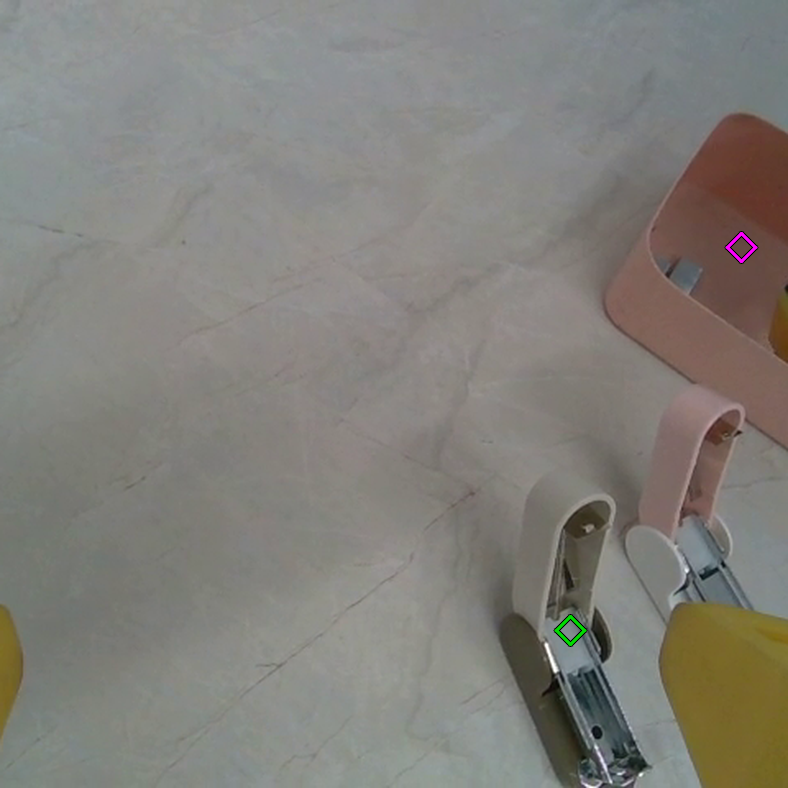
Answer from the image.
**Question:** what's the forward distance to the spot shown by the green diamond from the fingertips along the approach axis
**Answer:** The spot shown by the green diamond is 90 millimeters ahead.

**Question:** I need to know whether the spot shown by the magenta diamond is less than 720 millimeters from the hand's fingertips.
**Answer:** yes

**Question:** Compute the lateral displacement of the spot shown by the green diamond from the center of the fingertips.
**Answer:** Probably 78 millimeters to the right.

